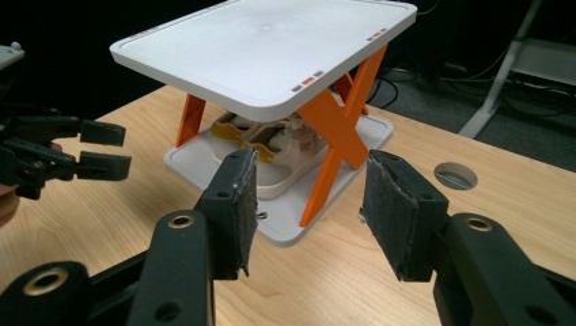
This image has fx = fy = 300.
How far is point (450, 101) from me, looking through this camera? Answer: Close to 161.9 cm.
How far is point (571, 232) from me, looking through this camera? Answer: Close to 29.7 cm.
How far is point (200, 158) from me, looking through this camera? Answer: Close to 41.6 cm.
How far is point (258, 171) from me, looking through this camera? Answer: Close to 32.0 cm.
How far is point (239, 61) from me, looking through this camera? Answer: Close to 26.1 cm.
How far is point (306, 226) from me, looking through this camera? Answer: Close to 31.6 cm.
